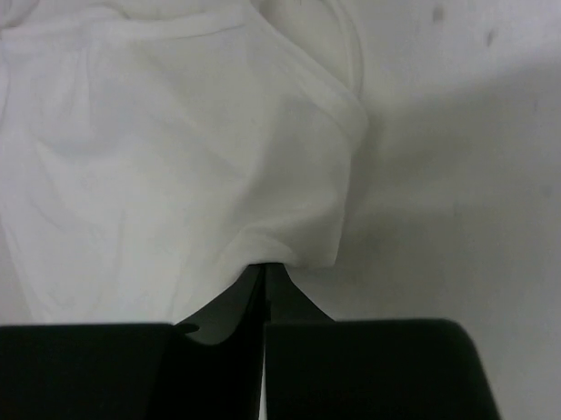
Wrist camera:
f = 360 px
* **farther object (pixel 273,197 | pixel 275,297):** pixel 273,197
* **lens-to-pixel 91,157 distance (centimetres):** 20
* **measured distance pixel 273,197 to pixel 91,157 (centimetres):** 12
